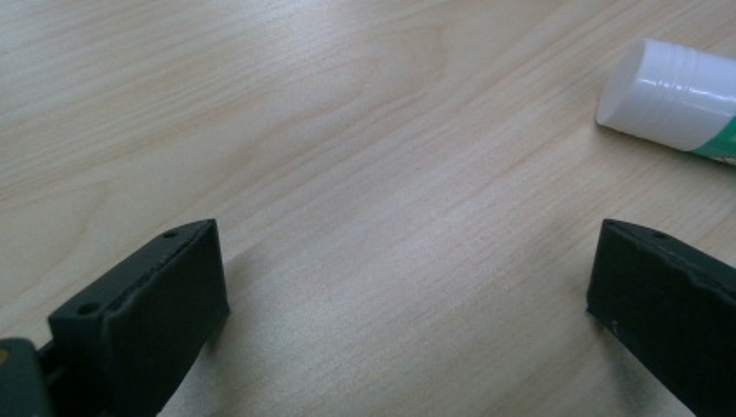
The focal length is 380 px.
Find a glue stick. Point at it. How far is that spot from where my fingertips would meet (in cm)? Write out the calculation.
Where the fingertips would meet: pixel (402, 230), depth ≈ 11.2 cm
Glue stick: pixel (674, 99), depth ≈ 10.1 cm
Ahead = object depth − fingertip depth = 10.1 − 11.2 = -1.1 cm
Right of the fingertips ≈ 7.3 cm
Down from the fingertips ≈ -3.6 cm
Total distance = √(ahead² + right² + down²) = √((-1.1)² + 7.3² + (-3.6)²) = 8.2 cm
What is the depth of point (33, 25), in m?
0.141
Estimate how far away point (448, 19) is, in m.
0.145
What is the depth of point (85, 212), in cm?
10.6
